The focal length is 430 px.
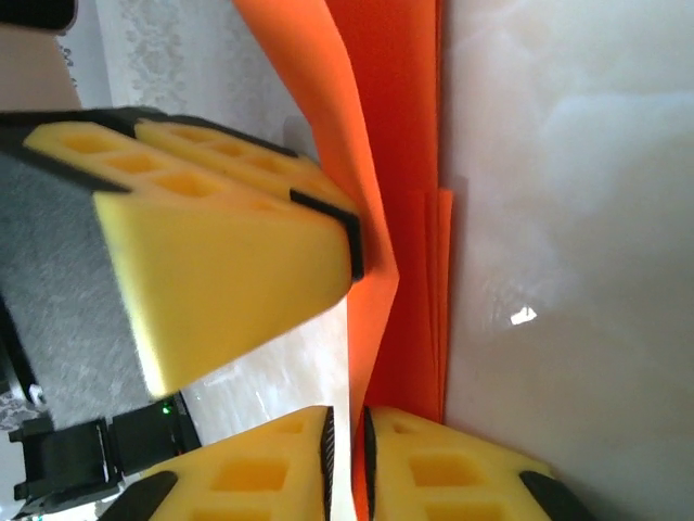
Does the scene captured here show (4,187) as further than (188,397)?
No

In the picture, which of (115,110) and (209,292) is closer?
(209,292)

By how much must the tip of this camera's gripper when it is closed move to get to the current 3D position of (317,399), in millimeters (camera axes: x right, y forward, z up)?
(-11, 48, -9)

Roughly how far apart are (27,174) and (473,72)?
0.231ft

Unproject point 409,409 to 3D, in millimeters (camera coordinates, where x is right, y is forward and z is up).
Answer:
(13, 89, -30)

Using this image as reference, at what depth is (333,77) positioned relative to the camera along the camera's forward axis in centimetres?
7.6

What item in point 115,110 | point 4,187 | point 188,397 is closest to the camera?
point 4,187

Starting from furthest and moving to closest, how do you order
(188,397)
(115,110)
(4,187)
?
1. (188,397)
2. (115,110)
3. (4,187)

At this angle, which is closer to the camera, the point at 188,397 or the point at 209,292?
the point at 209,292

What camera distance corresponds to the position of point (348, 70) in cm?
7.1

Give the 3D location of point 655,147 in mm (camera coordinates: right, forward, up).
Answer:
(34, 46, 13)

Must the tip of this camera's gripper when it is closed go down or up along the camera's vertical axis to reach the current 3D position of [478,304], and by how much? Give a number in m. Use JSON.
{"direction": "up", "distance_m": 0.029}

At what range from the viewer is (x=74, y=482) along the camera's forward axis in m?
0.37

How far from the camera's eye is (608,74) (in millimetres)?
49

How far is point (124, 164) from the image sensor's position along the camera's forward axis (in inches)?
3.07

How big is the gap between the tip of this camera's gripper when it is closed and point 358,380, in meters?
0.01

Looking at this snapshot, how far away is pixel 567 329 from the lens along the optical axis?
0.195ft

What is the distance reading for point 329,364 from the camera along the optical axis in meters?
0.13

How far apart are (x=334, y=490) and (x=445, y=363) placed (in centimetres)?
8.5

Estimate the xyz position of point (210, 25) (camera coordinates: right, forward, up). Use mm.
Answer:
(-53, 163, 93)

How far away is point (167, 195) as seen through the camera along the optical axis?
68 mm

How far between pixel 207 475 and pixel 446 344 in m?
0.05

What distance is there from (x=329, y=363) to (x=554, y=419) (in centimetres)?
7.4

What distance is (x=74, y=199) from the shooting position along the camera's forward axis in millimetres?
63

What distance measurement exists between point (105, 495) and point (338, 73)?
458 millimetres

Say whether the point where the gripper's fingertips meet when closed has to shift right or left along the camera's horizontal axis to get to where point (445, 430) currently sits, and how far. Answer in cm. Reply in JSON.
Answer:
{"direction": "right", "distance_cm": 1.7}
